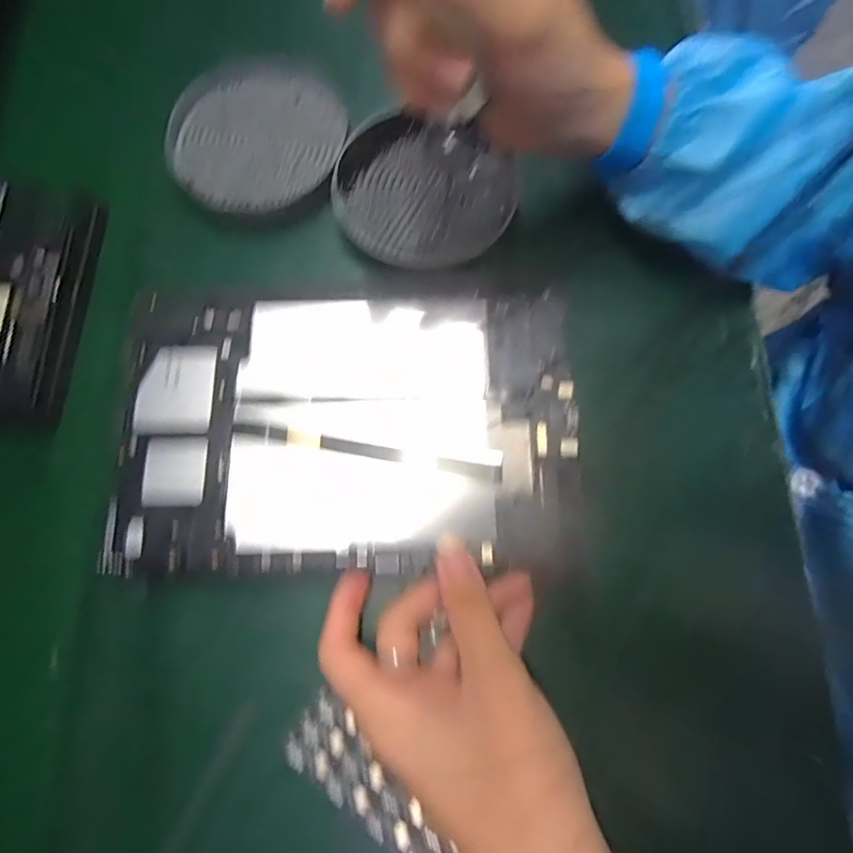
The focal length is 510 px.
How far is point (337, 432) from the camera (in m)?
0.261
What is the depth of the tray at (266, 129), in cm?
34.0
